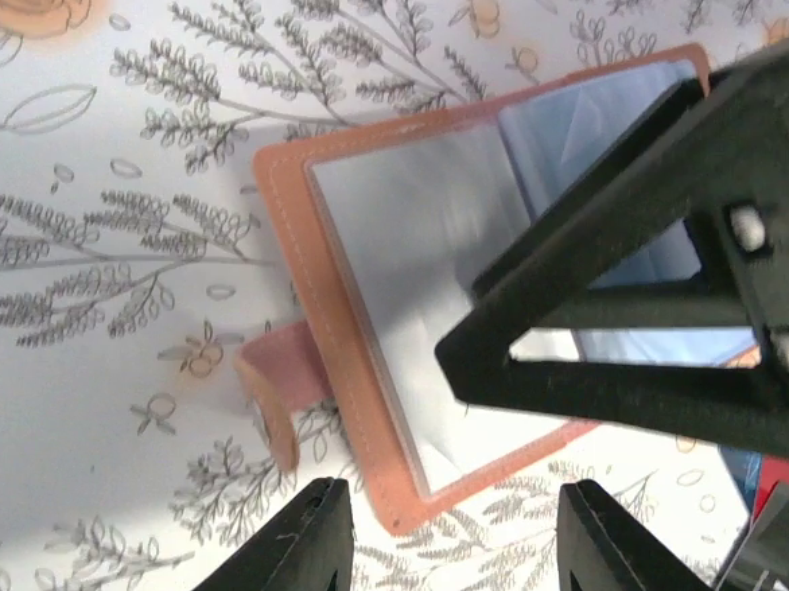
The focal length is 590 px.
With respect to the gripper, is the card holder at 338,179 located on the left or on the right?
Left.

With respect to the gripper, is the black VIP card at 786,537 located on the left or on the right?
Right.

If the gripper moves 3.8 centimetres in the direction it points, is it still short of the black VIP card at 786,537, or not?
yes

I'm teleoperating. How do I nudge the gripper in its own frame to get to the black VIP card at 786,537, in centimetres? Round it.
Go 11 centimetres to the right, 9 centimetres down and 8 centimetres forward.

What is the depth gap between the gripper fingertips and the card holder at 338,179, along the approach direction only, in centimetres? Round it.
7 centimetres ahead.

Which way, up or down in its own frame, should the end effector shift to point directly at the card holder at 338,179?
In gripper coordinates, pointing straight at the card holder at 338,179 requires the gripper to move up.

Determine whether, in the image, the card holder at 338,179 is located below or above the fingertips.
The card holder at 338,179 appears above the fingertips in the image.

